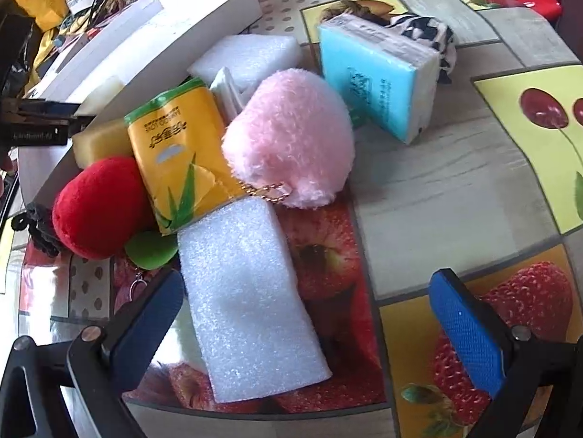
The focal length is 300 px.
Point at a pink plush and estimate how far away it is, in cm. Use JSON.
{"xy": [291, 138], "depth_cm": 11.9}
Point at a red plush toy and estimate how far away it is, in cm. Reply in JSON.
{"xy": [103, 207], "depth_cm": 12.1}
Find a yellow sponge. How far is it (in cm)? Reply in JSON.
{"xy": [100, 142], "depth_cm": 15.5}
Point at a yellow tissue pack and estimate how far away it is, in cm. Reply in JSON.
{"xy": [175, 131], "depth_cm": 13.8}
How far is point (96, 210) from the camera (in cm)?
11.8
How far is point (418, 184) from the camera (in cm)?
14.3
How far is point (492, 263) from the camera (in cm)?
11.3
